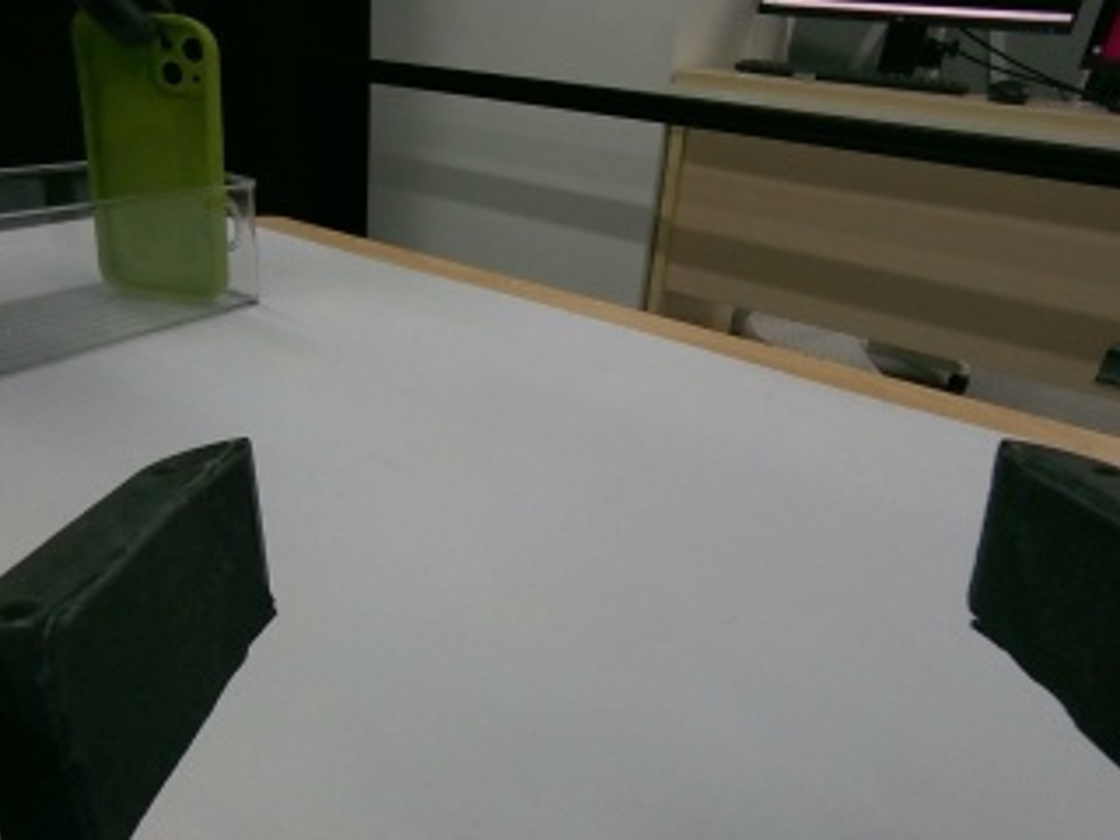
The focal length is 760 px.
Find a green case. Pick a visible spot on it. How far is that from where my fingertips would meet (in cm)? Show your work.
Where the fingertips would meet: pixel (607, 477), depth ≈ 11.2 cm
Green case: pixel (148, 82), depth ≈ 41.5 cm
Forward = object depth - fingertip depth = 41.5 - 11.2 = 30.3 cm
Right of the fingertips ≈ -22.8 cm
Down from the fingertips ≈ -19.5 cm
Distance = sqrt(forward^2 + right^2 + down^2) = sqrt(30.3^2 + (-22.8)^2 + (-19.5)^2) = 42.6 cm
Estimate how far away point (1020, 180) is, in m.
1.20
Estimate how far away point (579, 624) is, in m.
0.24
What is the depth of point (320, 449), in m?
0.32
